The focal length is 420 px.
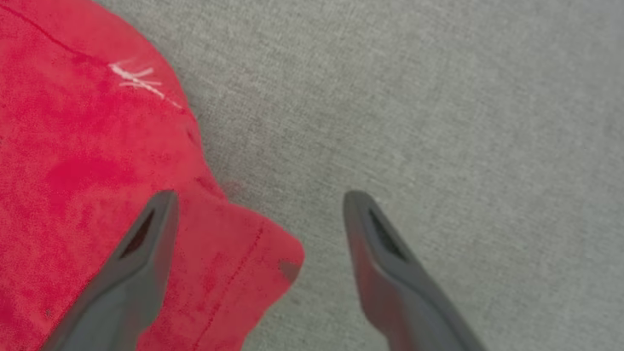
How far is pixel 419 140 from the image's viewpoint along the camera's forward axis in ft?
0.601

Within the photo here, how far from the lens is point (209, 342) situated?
14.9cm

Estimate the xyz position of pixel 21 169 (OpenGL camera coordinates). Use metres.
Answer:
(-0.099, 0.002, -0.131)

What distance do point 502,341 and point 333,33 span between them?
5.96 inches

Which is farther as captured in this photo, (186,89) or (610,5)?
(610,5)

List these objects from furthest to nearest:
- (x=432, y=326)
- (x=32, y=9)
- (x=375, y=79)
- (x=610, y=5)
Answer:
(x=610, y=5) → (x=375, y=79) → (x=32, y=9) → (x=432, y=326)

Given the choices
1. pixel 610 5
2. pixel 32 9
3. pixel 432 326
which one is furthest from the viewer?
pixel 610 5

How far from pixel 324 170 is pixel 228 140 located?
0.040 m

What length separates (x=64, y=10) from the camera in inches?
5.17

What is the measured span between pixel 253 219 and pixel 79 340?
82 mm

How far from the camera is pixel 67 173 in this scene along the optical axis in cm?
13.4

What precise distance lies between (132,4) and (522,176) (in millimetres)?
179

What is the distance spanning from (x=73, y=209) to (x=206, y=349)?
70mm

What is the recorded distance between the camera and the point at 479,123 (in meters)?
0.193

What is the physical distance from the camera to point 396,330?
0.081 meters

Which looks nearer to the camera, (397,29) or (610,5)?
(397,29)

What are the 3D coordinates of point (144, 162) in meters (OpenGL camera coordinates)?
(-0.056, 0.005, -0.135)

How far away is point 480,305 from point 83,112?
0.583ft

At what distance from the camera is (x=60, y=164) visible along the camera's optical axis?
0.134m

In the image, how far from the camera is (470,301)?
188 mm

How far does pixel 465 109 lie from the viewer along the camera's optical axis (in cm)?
19.2

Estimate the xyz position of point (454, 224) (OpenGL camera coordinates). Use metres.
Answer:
(0.060, -0.021, -0.186)

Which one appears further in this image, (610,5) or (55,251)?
(610,5)
